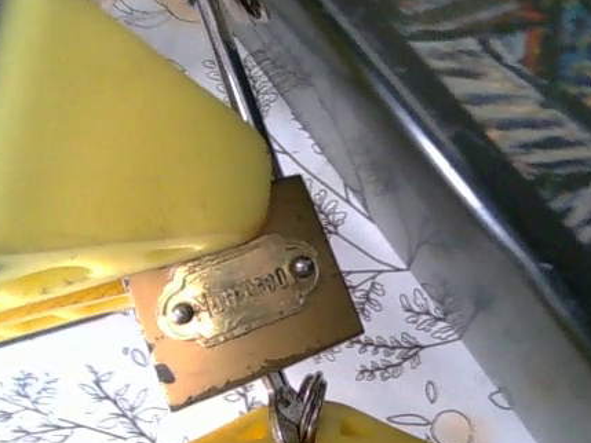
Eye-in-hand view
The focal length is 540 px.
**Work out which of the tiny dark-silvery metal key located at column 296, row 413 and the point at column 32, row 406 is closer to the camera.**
The tiny dark-silvery metal key located at column 296, row 413

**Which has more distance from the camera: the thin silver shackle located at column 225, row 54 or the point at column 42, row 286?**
The thin silver shackle located at column 225, row 54

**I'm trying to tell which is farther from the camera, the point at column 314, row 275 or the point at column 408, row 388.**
The point at column 408, row 388

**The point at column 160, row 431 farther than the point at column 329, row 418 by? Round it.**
5 centimetres

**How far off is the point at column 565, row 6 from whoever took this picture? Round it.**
5 centimetres

